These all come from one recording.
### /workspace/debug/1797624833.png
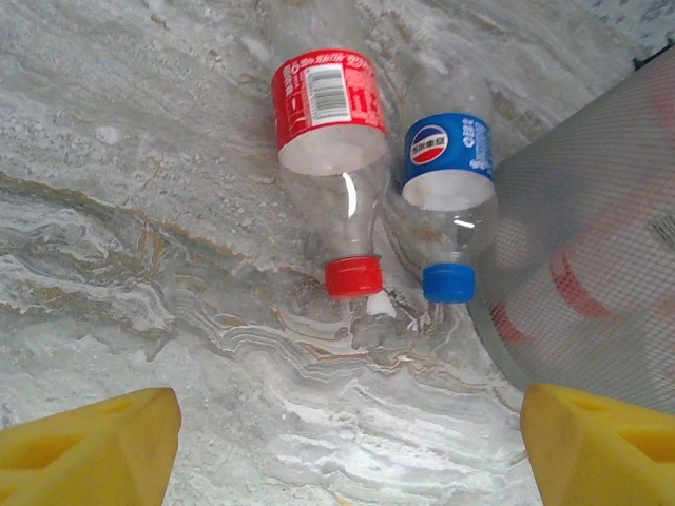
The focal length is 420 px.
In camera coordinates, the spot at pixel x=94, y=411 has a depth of 3.0 in.
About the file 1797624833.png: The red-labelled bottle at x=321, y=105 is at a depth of 8.2 in.
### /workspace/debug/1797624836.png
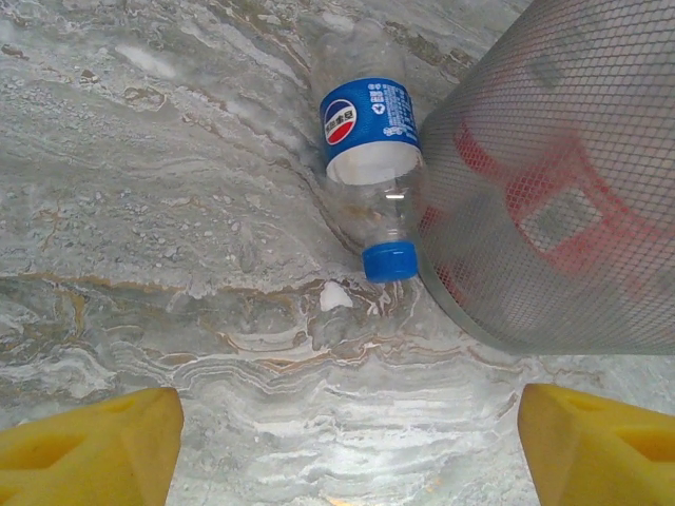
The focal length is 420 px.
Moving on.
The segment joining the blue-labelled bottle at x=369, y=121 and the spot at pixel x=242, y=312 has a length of 5.0 in.
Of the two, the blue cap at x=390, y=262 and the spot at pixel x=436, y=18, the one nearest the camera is the blue cap at x=390, y=262.
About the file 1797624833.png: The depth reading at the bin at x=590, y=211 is 8.7 in.
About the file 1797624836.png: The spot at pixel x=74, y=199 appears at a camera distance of 8.1 in.
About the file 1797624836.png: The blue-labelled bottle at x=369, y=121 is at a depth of 9.2 in.
